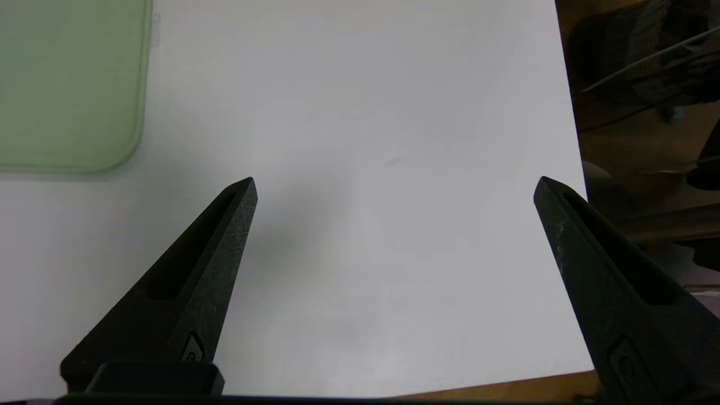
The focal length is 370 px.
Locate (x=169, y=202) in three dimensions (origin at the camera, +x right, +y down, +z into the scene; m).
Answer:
(-0.144, -0.002, 0.270)

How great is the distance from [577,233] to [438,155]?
245 mm

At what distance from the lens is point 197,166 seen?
11.02 inches

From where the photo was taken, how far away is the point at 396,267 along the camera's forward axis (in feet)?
0.990

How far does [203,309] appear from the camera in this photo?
8.0cm

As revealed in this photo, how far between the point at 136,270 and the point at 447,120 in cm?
28.3

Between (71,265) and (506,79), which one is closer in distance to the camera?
(71,265)

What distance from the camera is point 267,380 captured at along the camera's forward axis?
0.857 ft

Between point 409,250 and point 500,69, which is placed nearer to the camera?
point 409,250

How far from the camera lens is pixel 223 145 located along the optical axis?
11.33 inches

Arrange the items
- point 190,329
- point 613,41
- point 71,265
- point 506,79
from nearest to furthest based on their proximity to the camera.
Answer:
point 190,329 < point 71,265 < point 506,79 < point 613,41

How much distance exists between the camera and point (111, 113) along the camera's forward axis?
0.271 meters

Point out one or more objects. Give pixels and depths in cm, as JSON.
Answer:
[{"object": "bare green tray", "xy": [67, 84], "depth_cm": 26.7}]

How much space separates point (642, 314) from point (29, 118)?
1.166 ft

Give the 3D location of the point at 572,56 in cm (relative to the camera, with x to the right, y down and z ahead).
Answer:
(79.3, -56.0, 136.7)

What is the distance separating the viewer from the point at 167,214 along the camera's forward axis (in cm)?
26.7

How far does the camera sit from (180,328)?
6.9 cm

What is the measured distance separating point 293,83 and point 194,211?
0.134m
